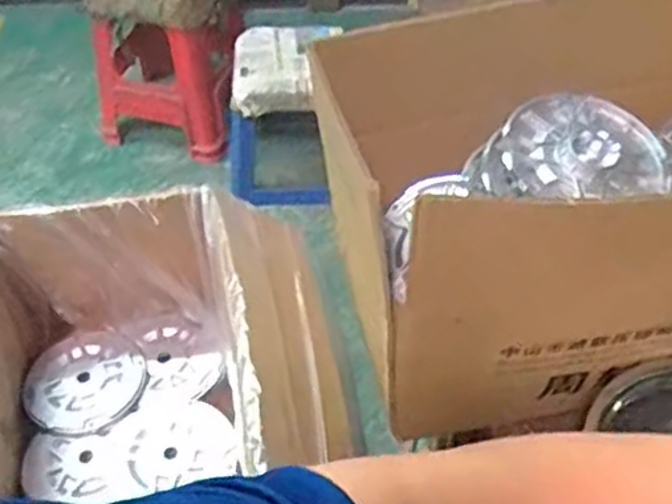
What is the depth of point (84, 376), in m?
0.926
